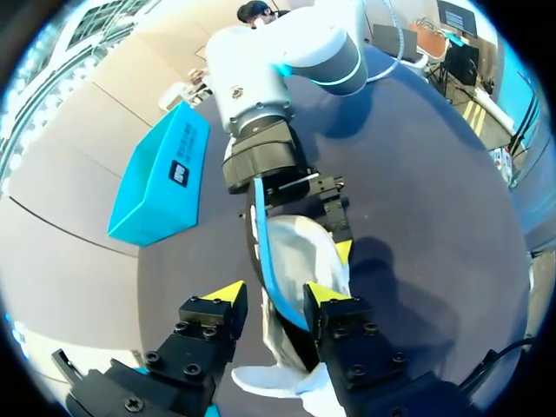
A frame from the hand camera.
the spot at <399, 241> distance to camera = 205 mm
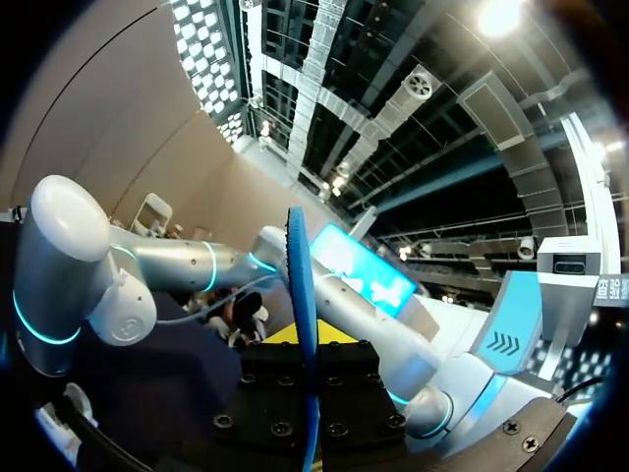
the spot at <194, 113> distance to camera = 1711 mm
